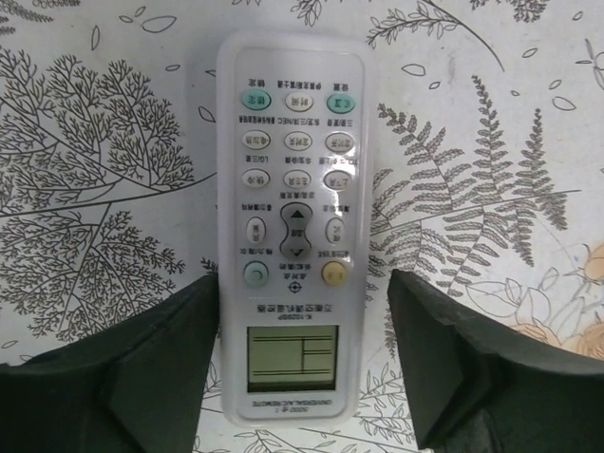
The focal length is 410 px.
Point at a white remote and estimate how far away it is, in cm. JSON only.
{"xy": [294, 77], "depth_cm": 12.9}
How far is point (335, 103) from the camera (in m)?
0.130
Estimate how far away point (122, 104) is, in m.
0.136
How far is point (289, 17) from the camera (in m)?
0.136
